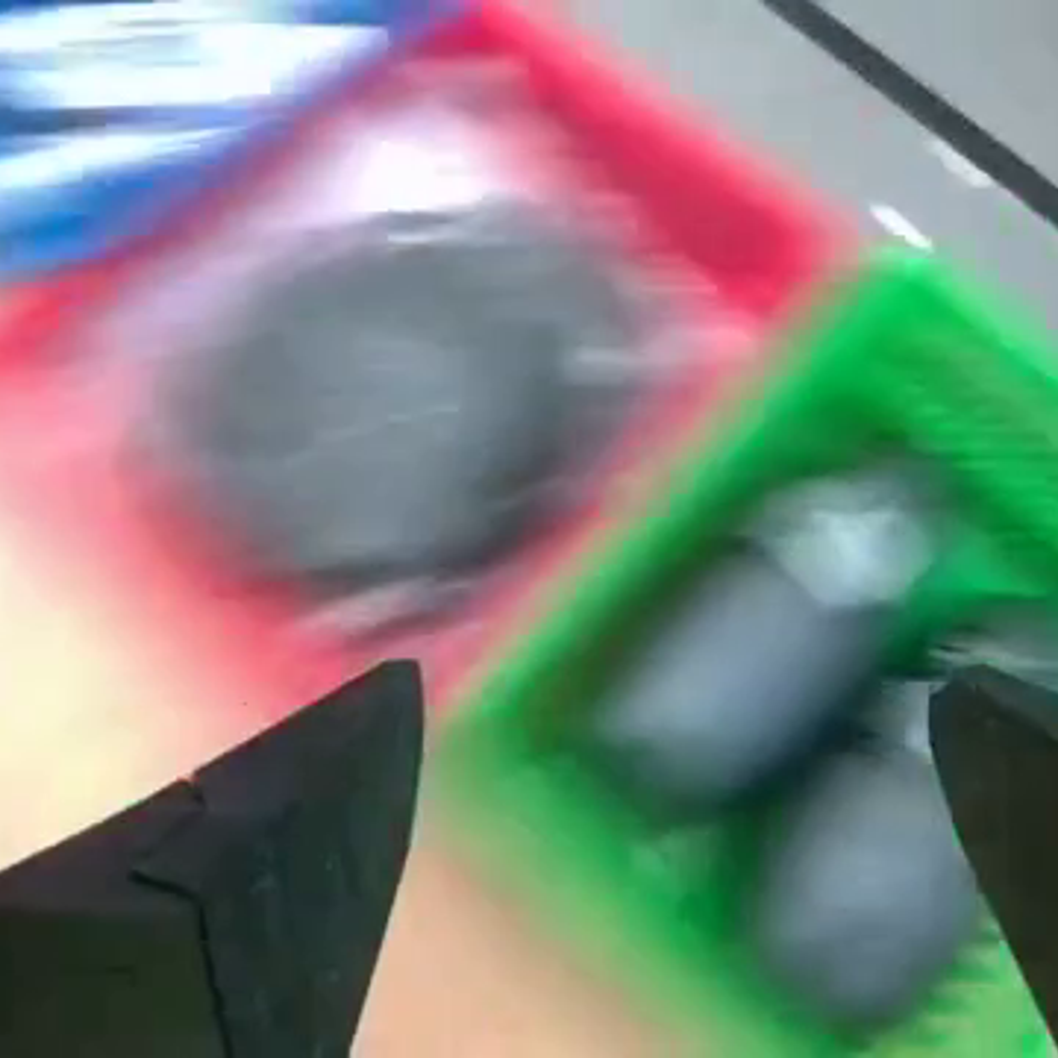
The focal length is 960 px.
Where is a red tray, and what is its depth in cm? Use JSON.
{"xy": [30, 436], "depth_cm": 21.5}
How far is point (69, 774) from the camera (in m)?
0.192
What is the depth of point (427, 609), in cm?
18.9
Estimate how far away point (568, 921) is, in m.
0.196
